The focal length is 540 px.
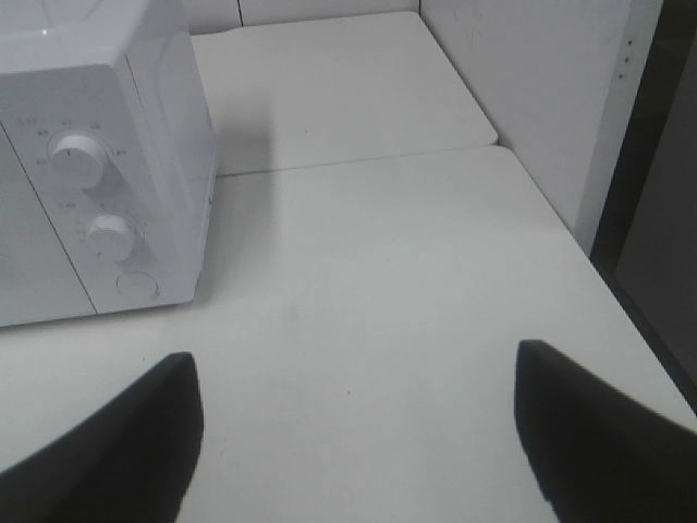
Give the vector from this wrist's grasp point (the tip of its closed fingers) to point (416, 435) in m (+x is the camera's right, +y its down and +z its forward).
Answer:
(0.046, 0.102, 0.257)

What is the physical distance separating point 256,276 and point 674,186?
2.652ft

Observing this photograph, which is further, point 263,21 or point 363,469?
point 263,21

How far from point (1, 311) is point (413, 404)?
0.339 metres

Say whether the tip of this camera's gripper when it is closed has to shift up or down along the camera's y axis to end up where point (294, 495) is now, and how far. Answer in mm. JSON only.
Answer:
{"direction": "down", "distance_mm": 129}

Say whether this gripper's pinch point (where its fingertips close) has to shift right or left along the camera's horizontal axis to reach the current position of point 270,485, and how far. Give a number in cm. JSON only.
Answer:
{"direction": "left", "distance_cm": 5.1}

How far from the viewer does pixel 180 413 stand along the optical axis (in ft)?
0.372

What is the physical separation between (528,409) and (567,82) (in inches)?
18.03

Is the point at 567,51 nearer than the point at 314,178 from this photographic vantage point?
Yes

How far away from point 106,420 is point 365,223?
1.598 ft

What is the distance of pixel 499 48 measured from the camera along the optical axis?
2.124 feet

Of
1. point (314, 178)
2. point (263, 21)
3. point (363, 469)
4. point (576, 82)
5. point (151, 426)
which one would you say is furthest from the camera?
point (263, 21)

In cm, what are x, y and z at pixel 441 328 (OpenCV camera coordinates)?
(7.6, 7.1, 44.8)

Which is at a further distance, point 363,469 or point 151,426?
point 363,469

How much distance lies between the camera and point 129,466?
0.088 meters

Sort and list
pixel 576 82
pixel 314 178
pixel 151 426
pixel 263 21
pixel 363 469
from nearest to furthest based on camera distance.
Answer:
pixel 151 426 < pixel 363 469 < pixel 576 82 < pixel 314 178 < pixel 263 21

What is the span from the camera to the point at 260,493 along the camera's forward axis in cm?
34.9

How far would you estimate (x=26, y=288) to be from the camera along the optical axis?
436mm

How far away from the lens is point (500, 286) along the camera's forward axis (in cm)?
48.2

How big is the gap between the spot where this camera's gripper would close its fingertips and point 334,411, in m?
0.287

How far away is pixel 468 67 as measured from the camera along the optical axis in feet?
2.488

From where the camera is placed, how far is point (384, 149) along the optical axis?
0.673m

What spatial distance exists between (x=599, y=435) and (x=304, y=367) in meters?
0.349

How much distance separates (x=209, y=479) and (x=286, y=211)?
0.953ft

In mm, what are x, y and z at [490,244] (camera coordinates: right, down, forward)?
(137, 2, 529)

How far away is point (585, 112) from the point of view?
1.567 feet

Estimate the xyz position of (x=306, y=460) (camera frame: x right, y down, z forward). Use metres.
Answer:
(-0.028, 0.145, 0.365)
